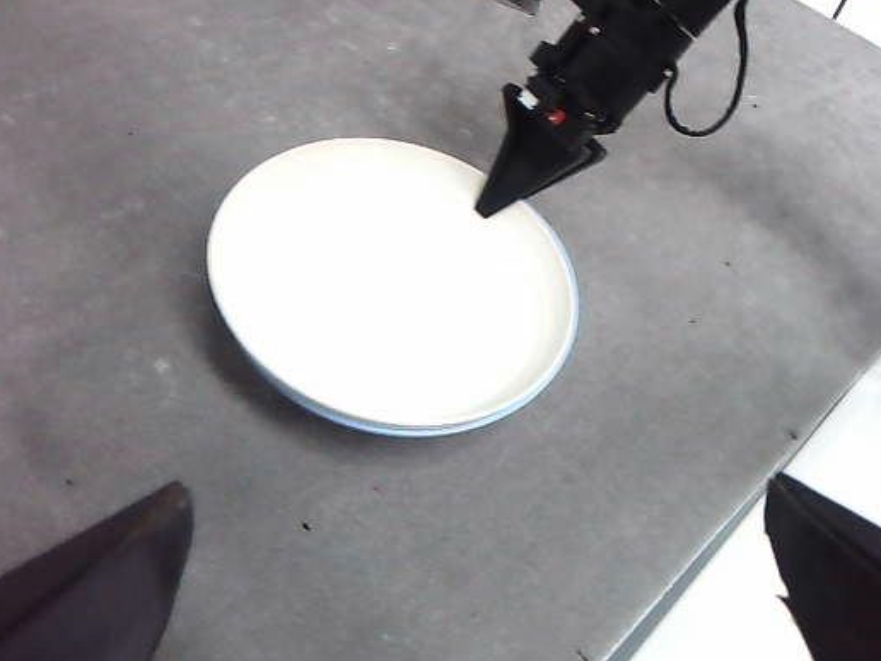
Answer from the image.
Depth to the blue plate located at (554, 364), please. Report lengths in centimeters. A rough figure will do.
46
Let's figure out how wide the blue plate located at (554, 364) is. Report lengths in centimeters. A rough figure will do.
23
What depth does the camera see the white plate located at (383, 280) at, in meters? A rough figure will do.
0.49
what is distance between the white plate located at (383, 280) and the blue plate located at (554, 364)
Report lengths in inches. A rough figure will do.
5
